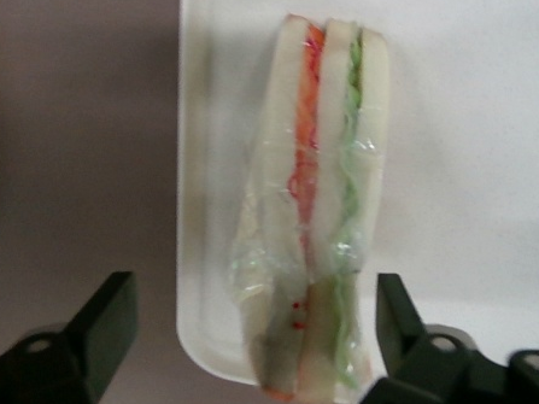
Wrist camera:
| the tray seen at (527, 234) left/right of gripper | right |
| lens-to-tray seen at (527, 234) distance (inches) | 9.2 |
